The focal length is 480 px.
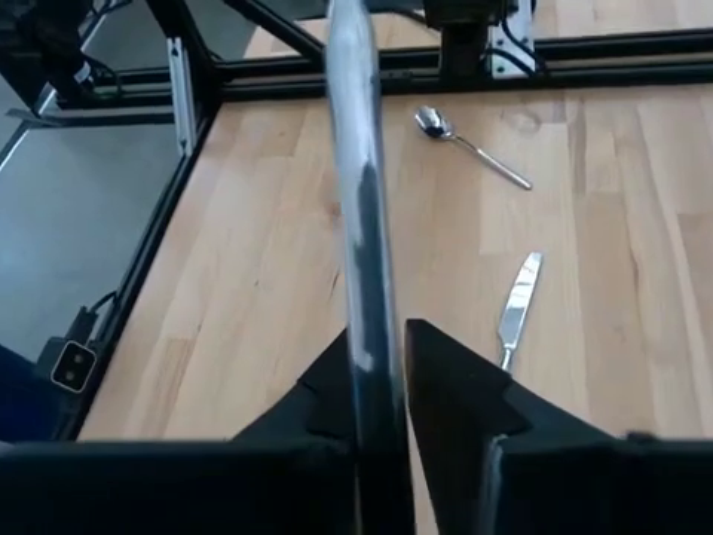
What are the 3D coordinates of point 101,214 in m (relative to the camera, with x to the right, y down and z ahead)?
(-1.011, -0.209, 1.875)

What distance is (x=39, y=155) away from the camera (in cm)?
217.9

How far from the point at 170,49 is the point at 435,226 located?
426mm

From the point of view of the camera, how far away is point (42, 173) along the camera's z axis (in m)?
2.10

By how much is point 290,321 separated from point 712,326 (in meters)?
0.38

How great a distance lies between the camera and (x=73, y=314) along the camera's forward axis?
64.43 inches

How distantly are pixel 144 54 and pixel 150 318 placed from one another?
243.0cm

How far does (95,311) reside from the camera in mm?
517

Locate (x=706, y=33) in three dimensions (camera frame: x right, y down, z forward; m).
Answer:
(0.414, -0.277, 0.580)

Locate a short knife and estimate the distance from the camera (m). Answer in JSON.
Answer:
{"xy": [516, 303], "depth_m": 0.462}

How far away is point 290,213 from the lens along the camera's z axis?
0.57 m

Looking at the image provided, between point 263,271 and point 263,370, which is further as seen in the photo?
point 263,271

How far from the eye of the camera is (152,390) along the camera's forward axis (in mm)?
481

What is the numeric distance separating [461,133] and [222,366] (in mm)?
387

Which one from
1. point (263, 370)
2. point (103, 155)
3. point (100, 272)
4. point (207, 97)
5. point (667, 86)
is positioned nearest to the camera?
point (263, 370)

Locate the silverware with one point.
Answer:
(352,149)

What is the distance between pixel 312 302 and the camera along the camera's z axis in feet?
1.65

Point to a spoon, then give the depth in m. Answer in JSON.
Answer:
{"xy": [441, 127], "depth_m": 0.583}

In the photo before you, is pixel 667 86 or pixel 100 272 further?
pixel 100 272

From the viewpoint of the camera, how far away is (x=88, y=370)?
48.3cm
